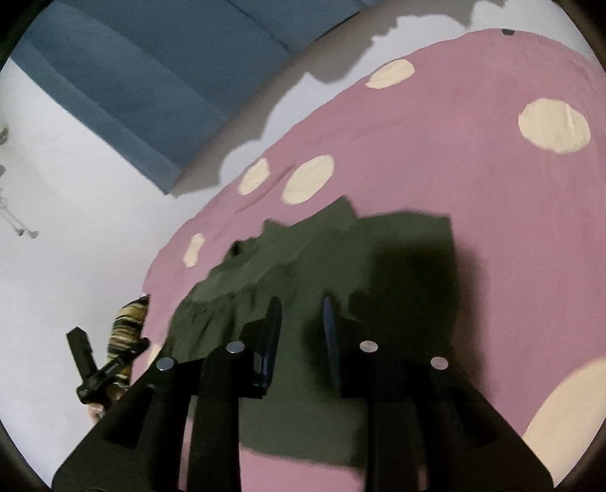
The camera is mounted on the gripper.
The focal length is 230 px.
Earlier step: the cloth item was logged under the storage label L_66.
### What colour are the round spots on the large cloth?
The round spots are cream.

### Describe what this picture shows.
A gripper's black fingers are held over a dark green cloth item lying on a spotted pink cover, with a blue hanging panel at the top and another black gripper at the left.

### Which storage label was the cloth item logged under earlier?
It was logged under the label L_66.

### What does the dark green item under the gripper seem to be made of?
Soft fabric

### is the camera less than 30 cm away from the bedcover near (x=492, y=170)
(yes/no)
Yes.

